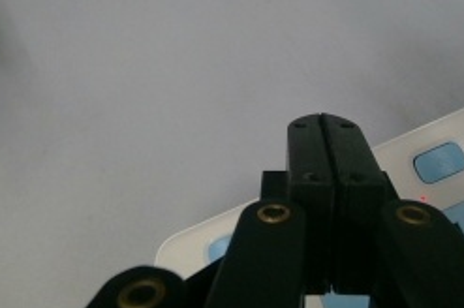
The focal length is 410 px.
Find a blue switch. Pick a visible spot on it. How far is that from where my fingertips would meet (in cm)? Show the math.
Where the fingertips would meet: at (309, 140), depth ~ 11.2 cm
Blue switch: at (440, 162), depth ~ 14.9 cm
Forward = object depth - fingertip depth = 14.9 - 11.2 = 3.7 cm
Right of the fingertips ~ 5.1 cm
Down from the fingertips ~ 1.0 cm
Distance = sqrt(forward**2 + right**2 + down**2) = sqrt(3.7**2 + 5.1**2 + 1.0**2) = 6.4 cm
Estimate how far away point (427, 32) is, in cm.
20.0
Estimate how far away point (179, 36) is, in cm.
23.4
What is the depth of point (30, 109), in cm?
24.0
